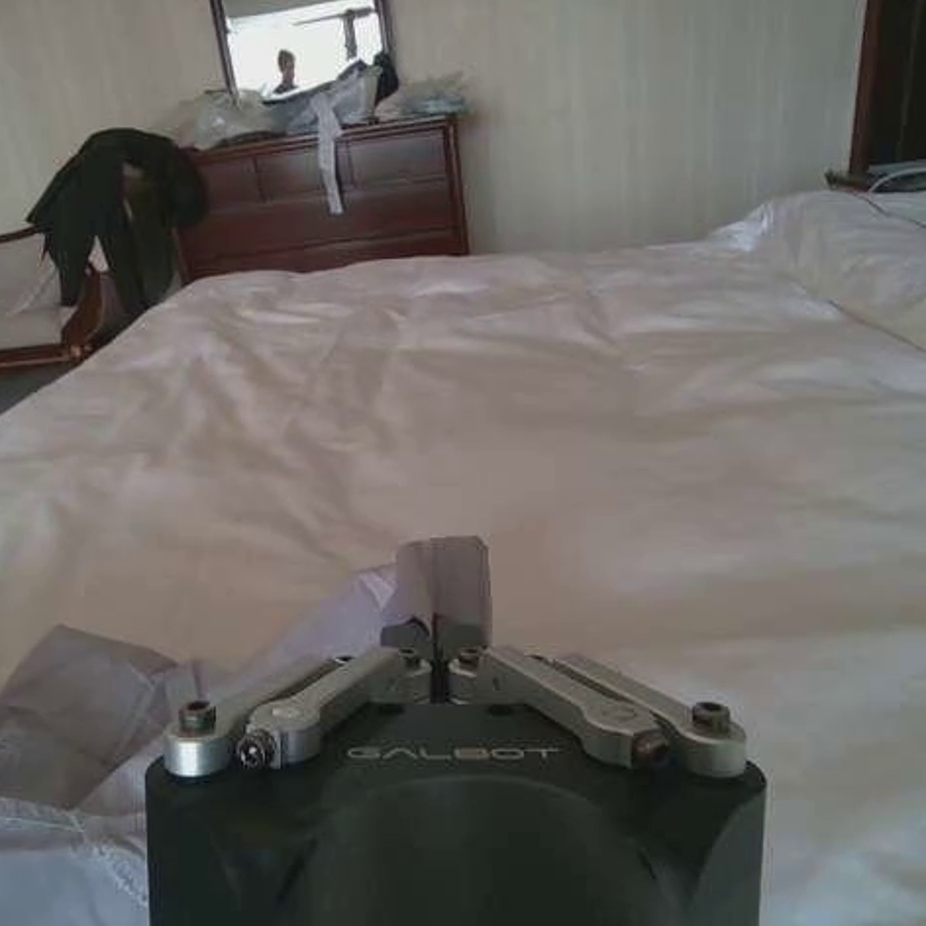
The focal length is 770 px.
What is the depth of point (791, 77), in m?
3.052
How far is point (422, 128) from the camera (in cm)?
280.3
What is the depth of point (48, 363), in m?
3.073
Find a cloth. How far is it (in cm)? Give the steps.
Pixel: (81, 208)
Edge pixels: (70, 303), (156, 135)
Apparent size = sqrt((156 - 70)^2 + (303 - 135)^2) = 189 px
Real size ≈ 70.5 cm
Distance = focal length * real size / apparent size = 770 * 70.5 / 189 = 287.2 cm
